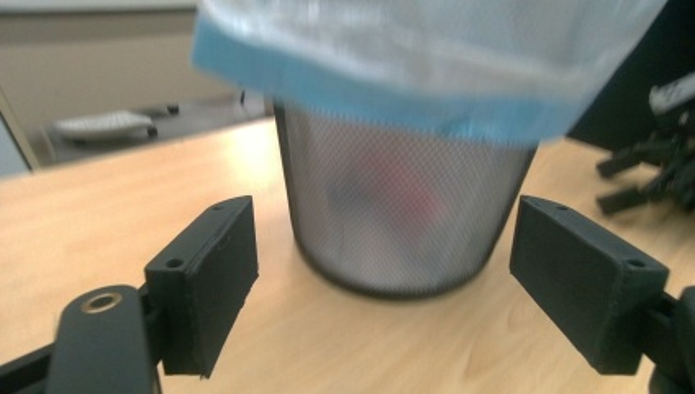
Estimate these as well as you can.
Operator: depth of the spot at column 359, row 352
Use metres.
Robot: approximately 0.242 metres
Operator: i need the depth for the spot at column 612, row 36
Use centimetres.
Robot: approximately 17.8 centimetres
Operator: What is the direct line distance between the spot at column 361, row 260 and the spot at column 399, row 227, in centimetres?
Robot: approximately 4.2 centimetres
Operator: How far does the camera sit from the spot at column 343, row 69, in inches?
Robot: approximately 6.4 inches
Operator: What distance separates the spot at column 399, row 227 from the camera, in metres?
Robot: approximately 0.236 metres
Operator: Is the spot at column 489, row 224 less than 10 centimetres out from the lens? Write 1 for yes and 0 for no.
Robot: 0
